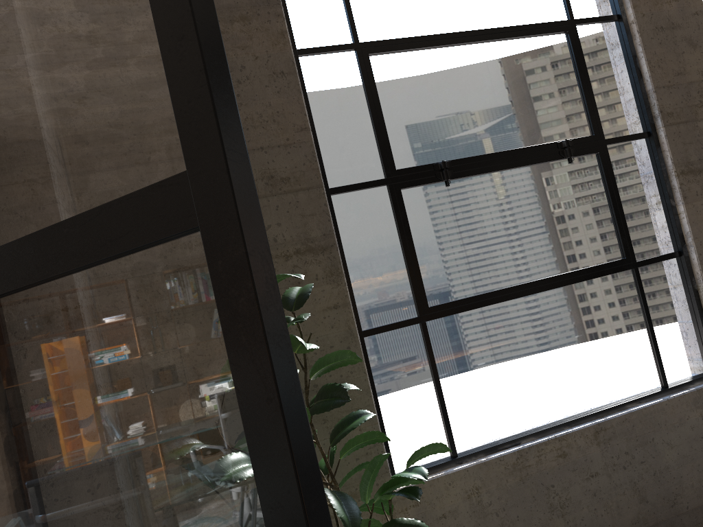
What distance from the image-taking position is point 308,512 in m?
0.49

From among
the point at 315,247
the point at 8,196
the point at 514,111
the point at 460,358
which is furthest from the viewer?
the point at 514,111

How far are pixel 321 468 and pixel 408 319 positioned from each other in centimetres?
86

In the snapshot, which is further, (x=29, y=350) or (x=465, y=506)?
(x=465, y=506)

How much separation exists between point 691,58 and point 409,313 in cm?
203

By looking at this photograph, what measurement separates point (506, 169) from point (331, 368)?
4.76 feet

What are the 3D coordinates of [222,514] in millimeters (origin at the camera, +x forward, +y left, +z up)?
(541, 114, -224)

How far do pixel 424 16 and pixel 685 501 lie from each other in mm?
2564

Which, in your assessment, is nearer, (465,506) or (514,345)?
(465,506)

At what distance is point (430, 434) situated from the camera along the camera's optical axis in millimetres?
2617

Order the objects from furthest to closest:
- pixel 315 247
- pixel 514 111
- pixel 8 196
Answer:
1. pixel 514 111
2. pixel 315 247
3. pixel 8 196

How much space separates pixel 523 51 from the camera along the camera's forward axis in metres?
2.96

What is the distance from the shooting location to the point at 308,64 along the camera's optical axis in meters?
2.65

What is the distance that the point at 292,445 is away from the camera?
49cm

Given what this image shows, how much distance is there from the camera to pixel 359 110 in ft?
8.84

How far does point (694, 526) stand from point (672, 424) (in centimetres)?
48

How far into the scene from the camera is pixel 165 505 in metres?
0.57

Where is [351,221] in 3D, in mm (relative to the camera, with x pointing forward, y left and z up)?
(2629, 1, 179)

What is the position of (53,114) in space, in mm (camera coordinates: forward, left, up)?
(613, 299, 150)

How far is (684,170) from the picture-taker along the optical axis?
3048 millimetres

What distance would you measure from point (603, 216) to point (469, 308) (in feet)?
2.84

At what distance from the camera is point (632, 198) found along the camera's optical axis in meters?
3.03

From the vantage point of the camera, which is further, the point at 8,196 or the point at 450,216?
the point at 450,216
